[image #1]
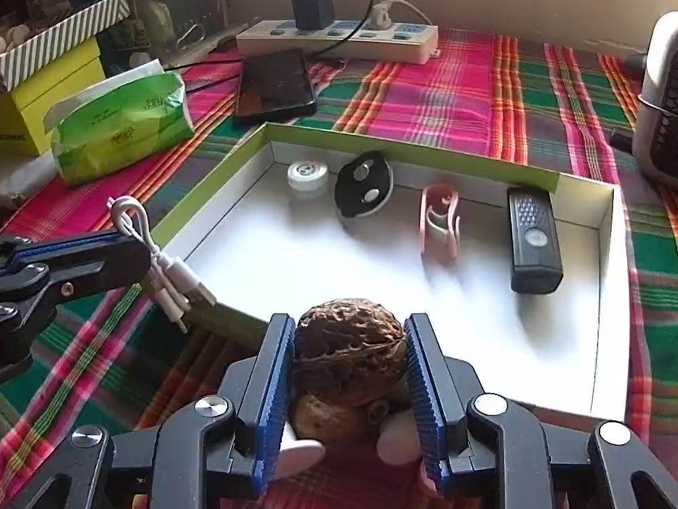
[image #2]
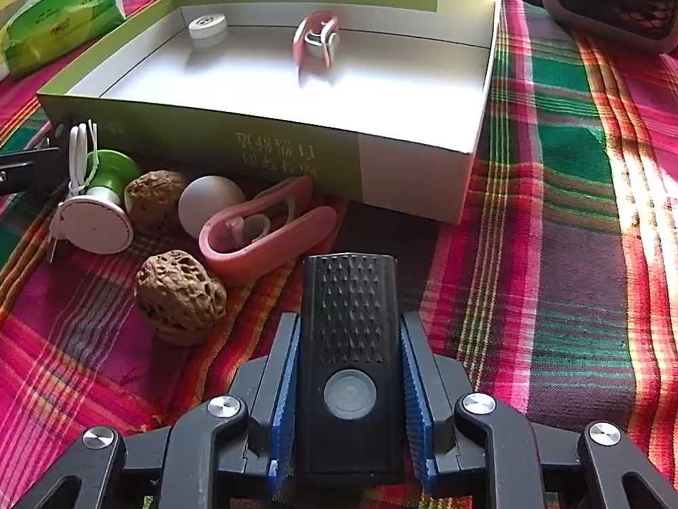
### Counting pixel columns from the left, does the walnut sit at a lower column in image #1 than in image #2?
no

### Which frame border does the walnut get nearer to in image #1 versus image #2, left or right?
right

